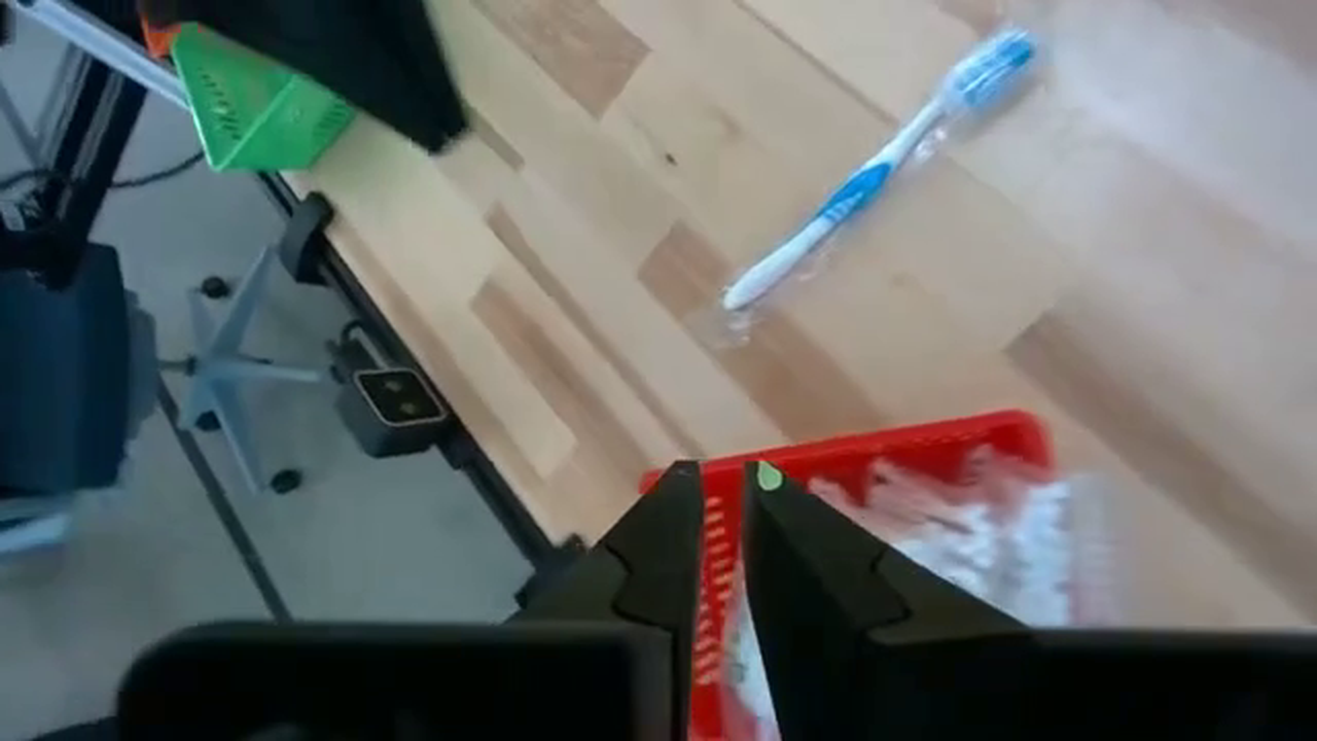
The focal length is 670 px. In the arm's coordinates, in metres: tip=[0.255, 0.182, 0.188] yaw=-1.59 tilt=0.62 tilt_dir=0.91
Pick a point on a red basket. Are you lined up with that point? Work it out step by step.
Red basket: pixel (927, 449)
Going straight down, the gripper lands at: (900, 425)
Offset right in the image ≈ 0.010 m
Offset up in the image ≈ -0.008 m
Image right, in the arm's axes = (cos(yaw), sin(yaw)) = (cos(-1.59), sin(-1.59)) = (-0.019, -1.000)
Image up, in the arm's axes = (-sin(yaw), cos(yaw)) = (1.000, -0.019)
Move = offset right × image right + offset up × image up = 0.010 × (-0.019, -1.000) + (-0.008) × (1.000, -0.019) = (-0.008, -0.010) m
Target = tip + move = (0.255, 0.182) + (-0.008, -0.010) = (0.247, 0.172) m
Length of the move = √((-0.008)² + (-0.010)²) = 0.013 m
Lined up (within 0.02 m)? 0.013 < 0.02, so yes
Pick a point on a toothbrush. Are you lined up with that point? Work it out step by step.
Toothbrush: pixel (984, 75)
Going straight down, the gripper lands at: (900, 425)
Offset right in the image ≈ 0.025 m
Offset up in the image ≈ 0.139 m
Image right, in the arm's axes = (cos(yaw), sin(yaw)) = (cos(-1.59), sin(-1.59)) = (-0.019, -1.000)
Image up, in the arm's axes = (-sin(yaw), cos(yaw)) = (1.000, -0.019)
Move = offset right × image right + offset up × image up = 0.025 × (-0.019, -1.000) + 0.139 × (1.000, -0.019) = (0.139, -0.028) m
Target = tip + move = (0.255, 0.182) + (0.139, -0.028) = (0.394, 0.154) m
Length of the move = √(0.139² + (-0.028)²) = 0.142 m
Lined up (within 0.02 m)? 0.142 ≥ 0.02, so no
